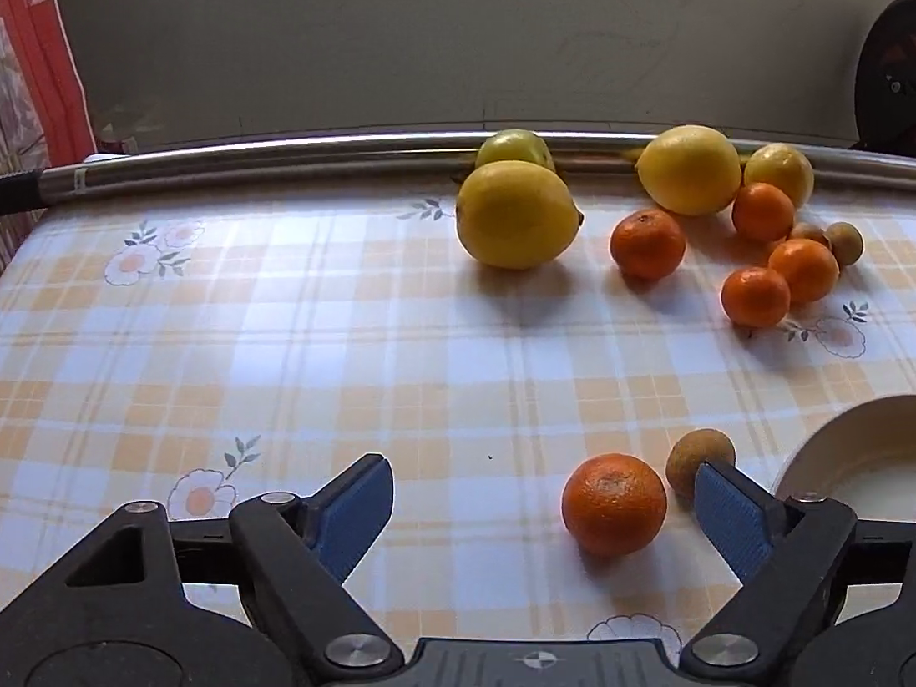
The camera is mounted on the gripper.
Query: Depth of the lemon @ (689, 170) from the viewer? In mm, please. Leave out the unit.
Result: 349
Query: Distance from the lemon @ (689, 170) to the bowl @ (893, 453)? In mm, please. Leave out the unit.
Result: 194
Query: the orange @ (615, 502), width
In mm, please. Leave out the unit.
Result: 37
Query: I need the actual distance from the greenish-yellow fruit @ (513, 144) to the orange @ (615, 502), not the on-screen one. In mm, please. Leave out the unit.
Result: 217
